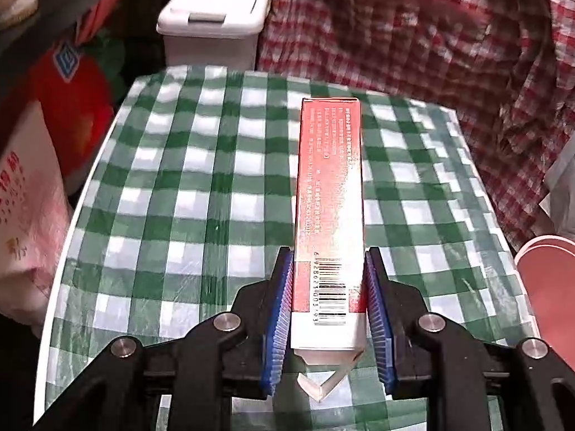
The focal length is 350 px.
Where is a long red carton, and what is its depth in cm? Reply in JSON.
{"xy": [328, 254], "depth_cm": 11.9}
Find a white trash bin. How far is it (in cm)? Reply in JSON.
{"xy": [210, 22], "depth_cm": 52.2}
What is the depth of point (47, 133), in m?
0.35
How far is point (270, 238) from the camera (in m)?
0.31
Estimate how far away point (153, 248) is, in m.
0.27
